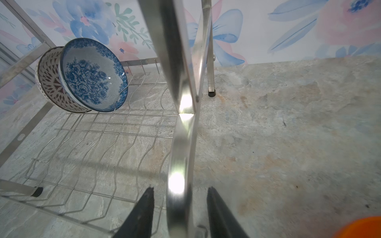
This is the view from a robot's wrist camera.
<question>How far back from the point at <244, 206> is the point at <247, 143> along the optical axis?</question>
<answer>That's about 0.044m.</answer>
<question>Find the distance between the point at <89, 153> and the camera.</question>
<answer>It's 0.279m away.</answer>
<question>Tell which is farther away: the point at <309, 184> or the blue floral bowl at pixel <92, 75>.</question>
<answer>The farther one is the blue floral bowl at pixel <92, 75>.</answer>
